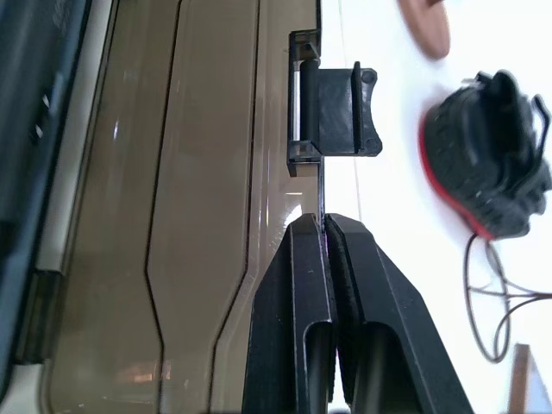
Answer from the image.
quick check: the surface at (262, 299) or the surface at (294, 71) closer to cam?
The surface at (262, 299), it seems.
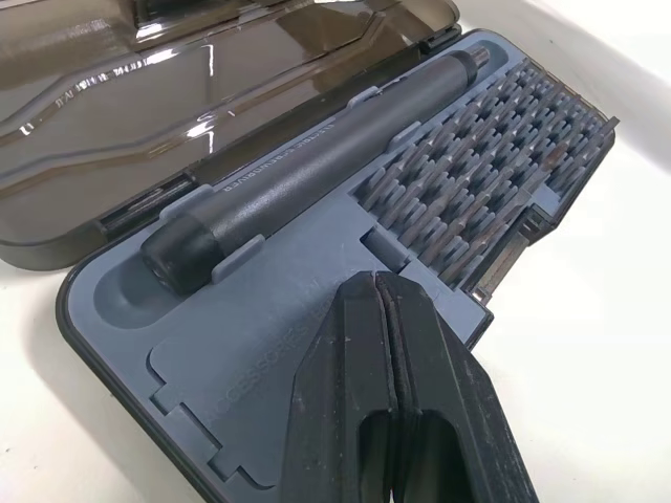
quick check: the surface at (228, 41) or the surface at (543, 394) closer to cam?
The surface at (543, 394), it seems.
